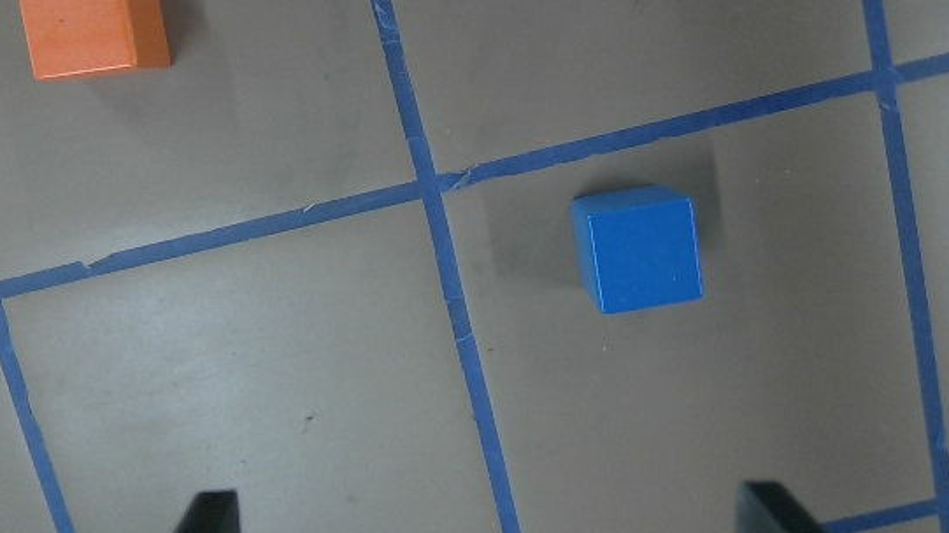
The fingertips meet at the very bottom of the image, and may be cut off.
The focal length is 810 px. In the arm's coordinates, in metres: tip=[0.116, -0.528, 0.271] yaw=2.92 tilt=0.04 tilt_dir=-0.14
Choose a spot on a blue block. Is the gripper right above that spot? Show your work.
Blue block: pixel (635, 235)
Spot straight below the gripper: (466, 269)
Offset right in the image ≈ 0.079 m
Offset up in the image ≈ 0.024 m
Image right, in the arm's axes = (cos(yaw), sin(yaw)) = (cos(2.92), sin(2.92)) = (-0.976, 0.220)
Image up, in the arm's axes = (-sin(yaw), cos(yaw)) = (-0.220, -0.976)
Move = offset right × image right + offset up × image up = 0.079 × (-0.976, 0.220) + 0.024 × (-0.220, -0.976) = (-0.082, -0.006) m
Target = tip + move = (0.116, -0.528) + (-0.082, -0.006) = (0.034, -0.534) m
Distance to move = √((-0.082)² + (-0.006)²) = 0.082 m
Lined up (within 0.02 m)? 0.082 ≥ 0.02, so no
